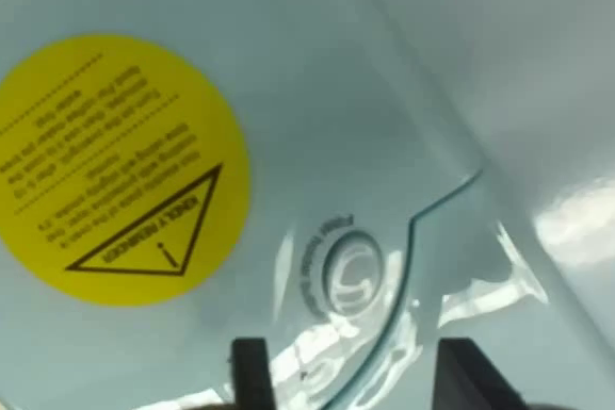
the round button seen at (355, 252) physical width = 13 mm.
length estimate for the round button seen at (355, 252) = 20 mm.
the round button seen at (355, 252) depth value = 181 mm.
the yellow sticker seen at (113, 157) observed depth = 180 mm.
